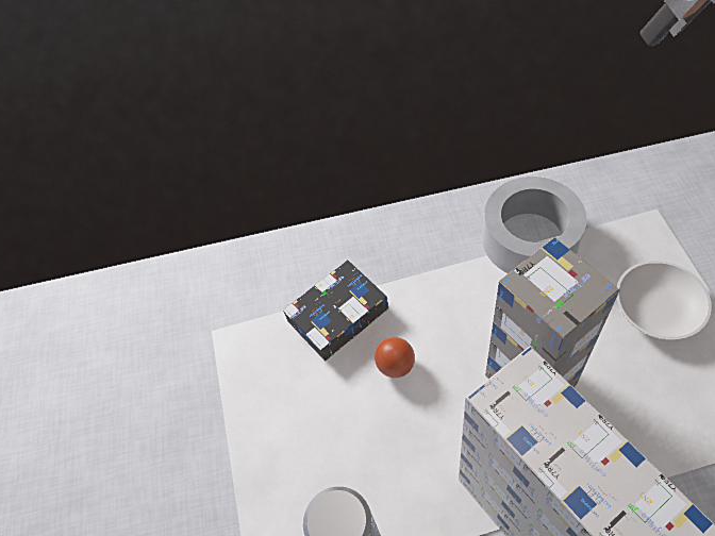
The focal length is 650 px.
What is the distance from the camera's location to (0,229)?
1145mm

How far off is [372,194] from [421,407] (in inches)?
25.93

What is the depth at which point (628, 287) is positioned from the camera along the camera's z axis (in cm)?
71.0

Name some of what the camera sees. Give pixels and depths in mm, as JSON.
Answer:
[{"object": "ball", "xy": [395, 357], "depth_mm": 662}, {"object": "box", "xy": [336, 310], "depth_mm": 712}]

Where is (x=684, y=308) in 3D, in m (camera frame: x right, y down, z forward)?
(0.355, 0.044, 0.695)

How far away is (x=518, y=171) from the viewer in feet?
4.251

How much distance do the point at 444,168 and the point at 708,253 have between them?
587 mm

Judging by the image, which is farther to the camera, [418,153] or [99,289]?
[418,153]

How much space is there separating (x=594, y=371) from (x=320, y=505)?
1.094 feet

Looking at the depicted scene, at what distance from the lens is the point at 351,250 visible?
31.14 inches

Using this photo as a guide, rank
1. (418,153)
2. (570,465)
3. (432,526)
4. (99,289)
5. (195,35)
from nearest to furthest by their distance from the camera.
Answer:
1. (570,465)
2. (432,526)
3. (99,289)
4. (195,35)
5. (418,153)

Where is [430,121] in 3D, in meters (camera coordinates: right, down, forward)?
(0.128, -0.256, 1.132)

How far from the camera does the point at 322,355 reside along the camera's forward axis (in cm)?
70.0

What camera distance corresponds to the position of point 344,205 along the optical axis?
127.6 centimetres

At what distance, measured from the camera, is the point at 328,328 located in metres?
0.701

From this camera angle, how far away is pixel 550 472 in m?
0.414

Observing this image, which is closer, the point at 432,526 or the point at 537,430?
the point at 537,430

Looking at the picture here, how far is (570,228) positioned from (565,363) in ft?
0.697
